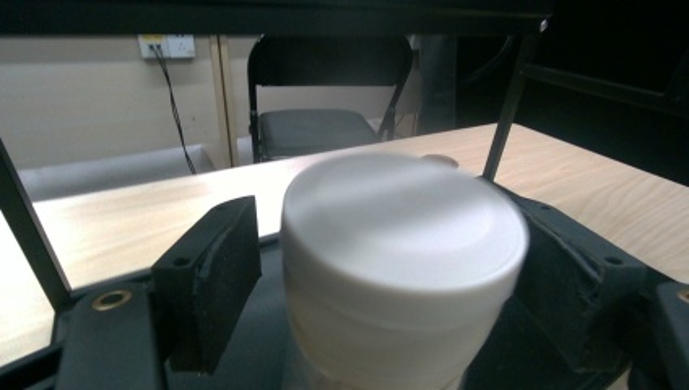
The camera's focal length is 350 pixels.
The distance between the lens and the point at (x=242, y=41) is 63.6 in.
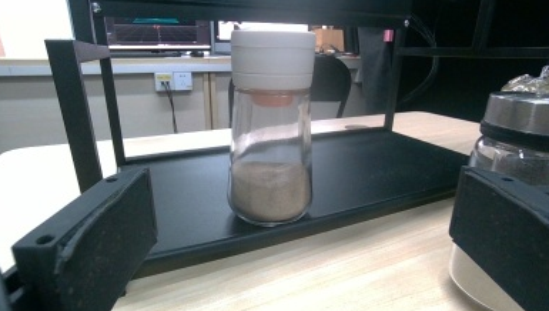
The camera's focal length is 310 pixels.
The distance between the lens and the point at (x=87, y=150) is 7.4 in.
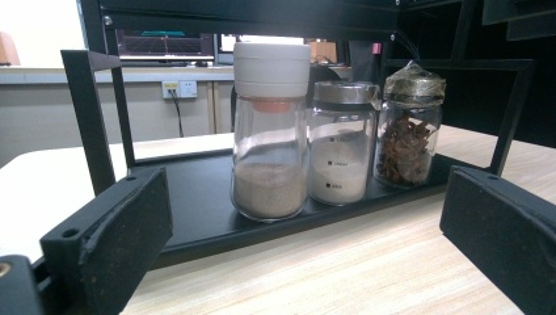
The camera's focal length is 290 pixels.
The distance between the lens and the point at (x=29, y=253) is 9.5 in.
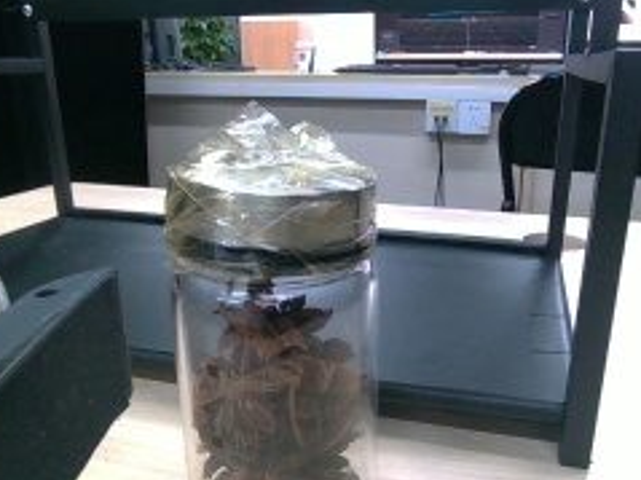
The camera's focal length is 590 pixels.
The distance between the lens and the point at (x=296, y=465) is 7.0 in.
